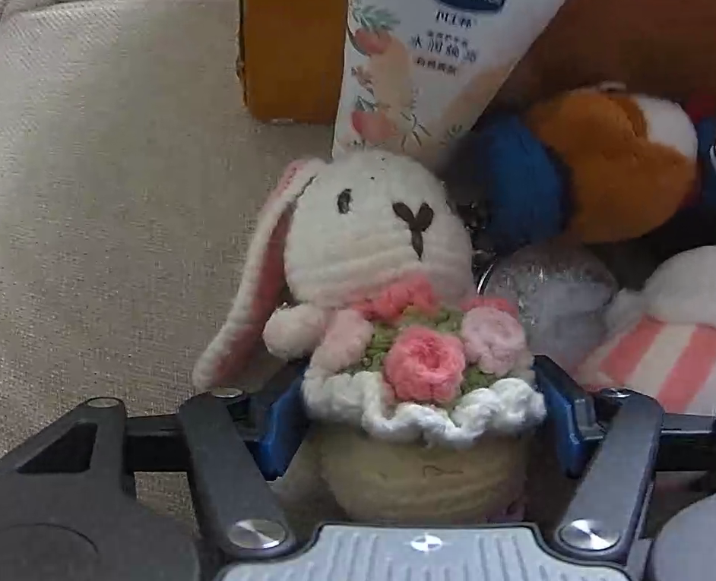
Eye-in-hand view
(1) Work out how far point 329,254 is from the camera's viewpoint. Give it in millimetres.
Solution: It's 135 mm away.
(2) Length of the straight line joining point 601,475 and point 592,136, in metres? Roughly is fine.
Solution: About 0.11 m, straight-line.
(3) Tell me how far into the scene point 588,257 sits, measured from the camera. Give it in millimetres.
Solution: 183 mm.
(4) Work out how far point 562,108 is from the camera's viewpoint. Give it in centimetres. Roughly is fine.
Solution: Its depth is about 15 cm.
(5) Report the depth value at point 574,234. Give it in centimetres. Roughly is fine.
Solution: The camera is 17 cm from point 574,234.
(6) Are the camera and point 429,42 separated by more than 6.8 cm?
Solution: Yes
